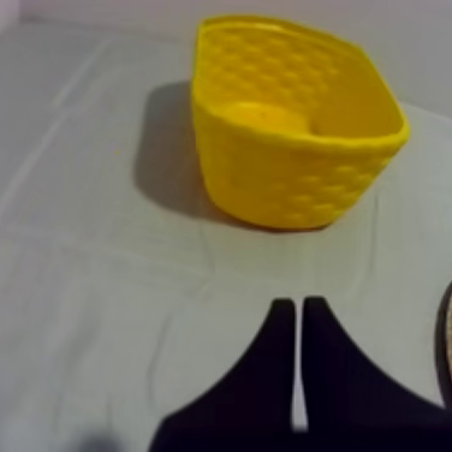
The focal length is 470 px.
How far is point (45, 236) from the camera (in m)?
0.36
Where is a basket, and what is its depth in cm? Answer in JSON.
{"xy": [265, 149], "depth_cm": 35.2}
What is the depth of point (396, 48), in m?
0.66
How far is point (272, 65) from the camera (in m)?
0.53
